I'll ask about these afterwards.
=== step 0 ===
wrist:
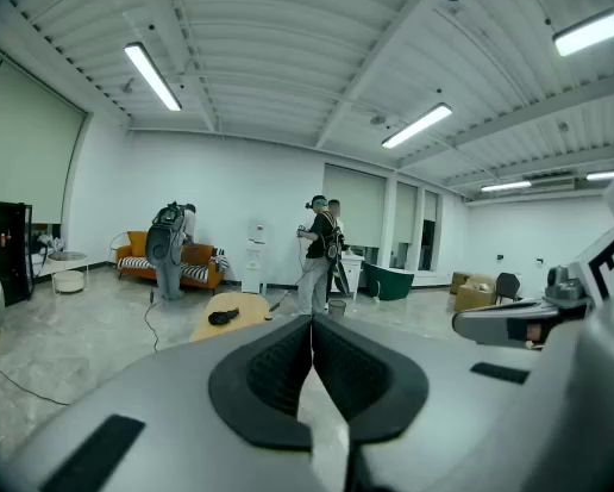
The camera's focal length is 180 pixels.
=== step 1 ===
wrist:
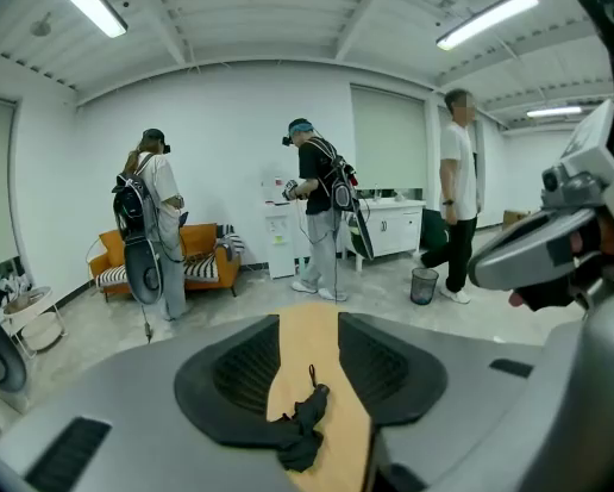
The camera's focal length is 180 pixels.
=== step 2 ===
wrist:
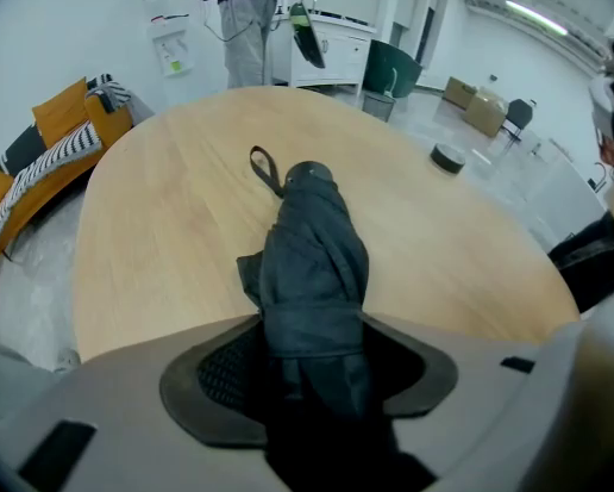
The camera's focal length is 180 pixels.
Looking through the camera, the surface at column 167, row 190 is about 0.16 m away.
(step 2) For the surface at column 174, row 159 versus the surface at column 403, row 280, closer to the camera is the surface at column 403, row 280.
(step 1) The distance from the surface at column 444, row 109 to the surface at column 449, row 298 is 3.45 m.
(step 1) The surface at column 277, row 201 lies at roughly 1.84 m from the camera.
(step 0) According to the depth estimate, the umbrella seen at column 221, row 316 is 1.08 m from the camera.
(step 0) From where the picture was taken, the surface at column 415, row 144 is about 2.54 m away.
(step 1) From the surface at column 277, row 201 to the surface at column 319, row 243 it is 0.76 m.
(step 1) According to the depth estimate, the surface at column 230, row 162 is 1.82 m from the camera.
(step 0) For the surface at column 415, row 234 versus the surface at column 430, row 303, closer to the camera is the surface at column 430, row 303.
